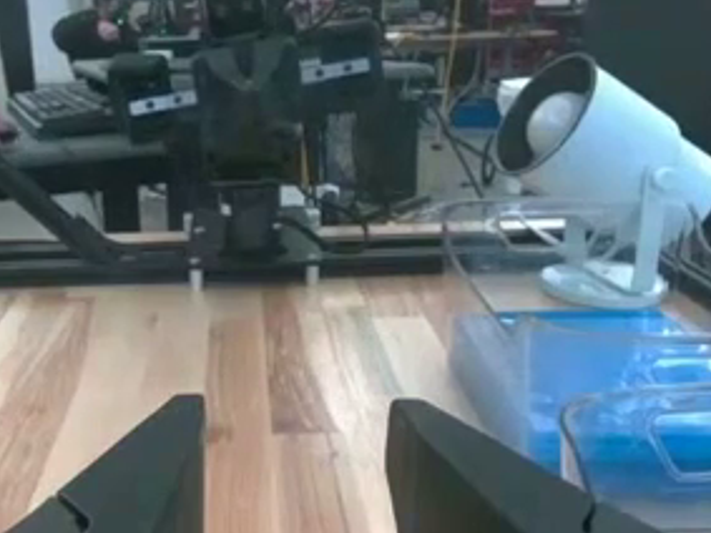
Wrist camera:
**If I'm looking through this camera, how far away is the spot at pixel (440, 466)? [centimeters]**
about 9 centimetres

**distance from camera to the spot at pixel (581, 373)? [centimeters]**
about 42 centimetres

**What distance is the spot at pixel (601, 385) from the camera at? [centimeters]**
about 42 centimetres

